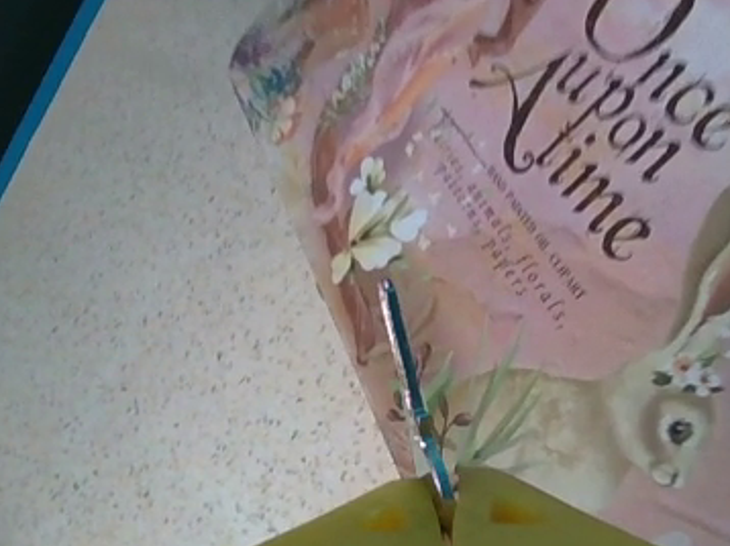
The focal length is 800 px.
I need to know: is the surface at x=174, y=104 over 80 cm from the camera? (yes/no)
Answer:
no
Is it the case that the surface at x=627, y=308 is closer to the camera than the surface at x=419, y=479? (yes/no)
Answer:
no
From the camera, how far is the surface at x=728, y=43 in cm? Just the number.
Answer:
15.5
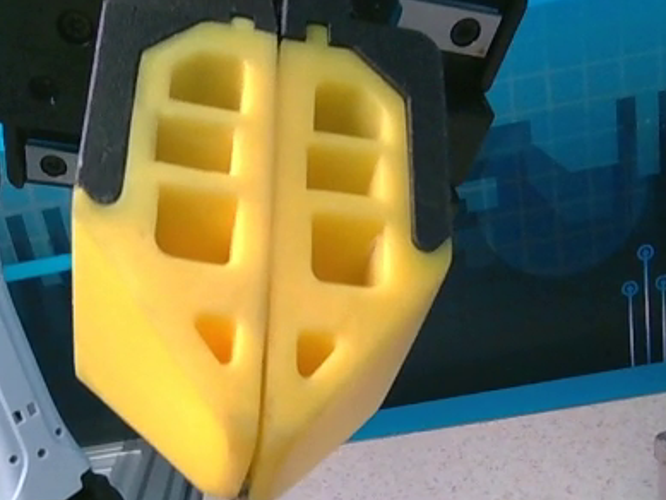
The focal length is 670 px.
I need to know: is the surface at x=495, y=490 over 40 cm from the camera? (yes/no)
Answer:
yes
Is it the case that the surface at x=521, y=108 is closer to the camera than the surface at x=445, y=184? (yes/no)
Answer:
no
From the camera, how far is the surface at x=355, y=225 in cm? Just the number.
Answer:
8.9
